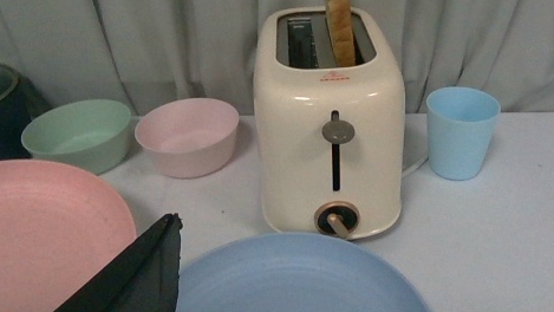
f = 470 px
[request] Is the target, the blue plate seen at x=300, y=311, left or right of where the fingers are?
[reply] Left.
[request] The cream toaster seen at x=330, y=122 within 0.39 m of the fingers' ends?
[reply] Yep.
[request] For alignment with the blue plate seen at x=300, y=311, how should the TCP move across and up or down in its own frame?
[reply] Left by 21 mm, then down by 252 mm.
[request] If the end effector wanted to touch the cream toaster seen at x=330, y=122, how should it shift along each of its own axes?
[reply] Right by 2 mm, then down by 115 mm, then forward by 226 mm.
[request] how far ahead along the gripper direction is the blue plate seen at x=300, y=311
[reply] 165 mm.
